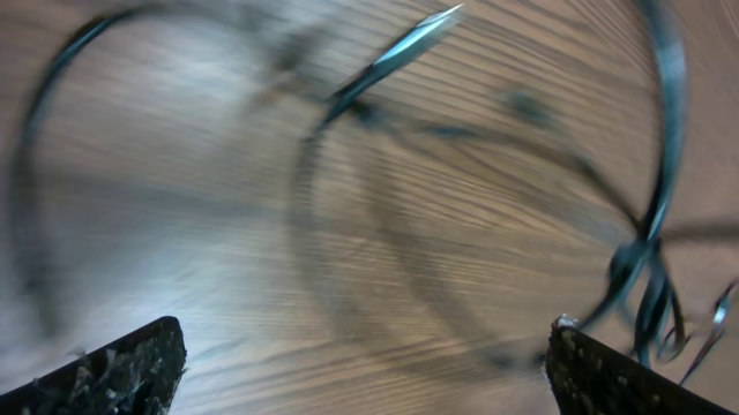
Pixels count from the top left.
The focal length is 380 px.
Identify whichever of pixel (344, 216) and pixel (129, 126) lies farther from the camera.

pixel (344, 216)

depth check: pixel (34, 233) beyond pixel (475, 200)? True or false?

false

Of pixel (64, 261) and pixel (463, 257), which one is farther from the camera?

pixel (463, 257)

